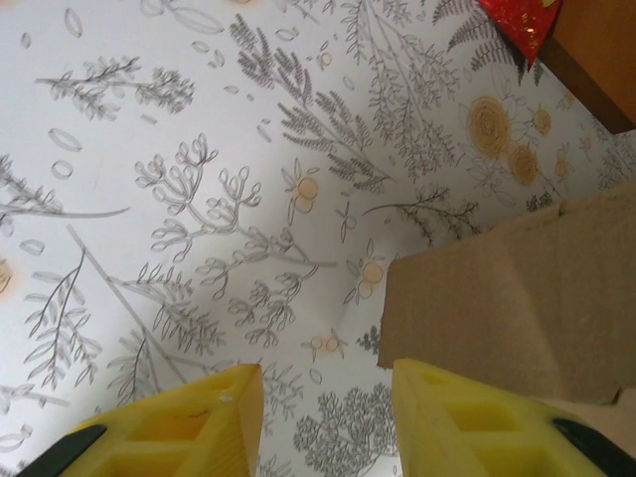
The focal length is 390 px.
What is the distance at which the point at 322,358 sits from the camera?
19.5cm

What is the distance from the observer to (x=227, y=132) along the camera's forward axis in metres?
0.174

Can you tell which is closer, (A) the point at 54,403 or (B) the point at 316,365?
(A) the point at 54,403

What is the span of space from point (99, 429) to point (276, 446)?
0.140 metres

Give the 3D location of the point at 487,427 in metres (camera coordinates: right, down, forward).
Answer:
(0.031, 0.035, 0.072)

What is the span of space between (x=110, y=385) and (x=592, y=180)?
0.353 meters

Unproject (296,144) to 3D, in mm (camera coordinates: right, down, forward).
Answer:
(-12, -46, 189)

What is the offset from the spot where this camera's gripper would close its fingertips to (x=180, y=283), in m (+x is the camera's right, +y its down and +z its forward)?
(-0.062, -0.015, 0.071)

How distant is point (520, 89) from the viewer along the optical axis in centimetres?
26.6

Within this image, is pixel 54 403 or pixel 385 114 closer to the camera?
pixel 54 403

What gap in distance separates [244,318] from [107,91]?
0.110m

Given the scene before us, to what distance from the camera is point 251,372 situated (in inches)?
3.30

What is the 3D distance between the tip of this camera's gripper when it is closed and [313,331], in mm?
100

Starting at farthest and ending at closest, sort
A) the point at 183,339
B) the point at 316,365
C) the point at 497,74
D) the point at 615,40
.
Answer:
1. the point at 615,40
2. the point at 497,74
3. the point at 316,365
4. the point at 183,339

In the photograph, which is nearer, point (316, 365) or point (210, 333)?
point (210, 333)

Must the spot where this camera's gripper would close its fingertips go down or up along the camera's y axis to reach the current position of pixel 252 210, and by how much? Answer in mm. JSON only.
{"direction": "up", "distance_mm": 48}

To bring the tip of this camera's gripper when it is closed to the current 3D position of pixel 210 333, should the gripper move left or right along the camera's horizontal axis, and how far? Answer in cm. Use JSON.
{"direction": "left", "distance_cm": 5.1}

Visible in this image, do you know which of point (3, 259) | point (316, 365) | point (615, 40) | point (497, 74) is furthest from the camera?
point (615, 40)

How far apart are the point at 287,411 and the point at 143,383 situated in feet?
0.224

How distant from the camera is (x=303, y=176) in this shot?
0.191 metres

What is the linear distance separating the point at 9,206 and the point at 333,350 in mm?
150

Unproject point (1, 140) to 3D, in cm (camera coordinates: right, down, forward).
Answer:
(-11.4, -3.5, 13.7)

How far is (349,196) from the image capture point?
0.203 meters

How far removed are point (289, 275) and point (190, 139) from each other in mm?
76

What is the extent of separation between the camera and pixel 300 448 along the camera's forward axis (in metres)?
0.190

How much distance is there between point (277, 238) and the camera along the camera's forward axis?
18.5 centimetres

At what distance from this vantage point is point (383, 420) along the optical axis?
212 mm
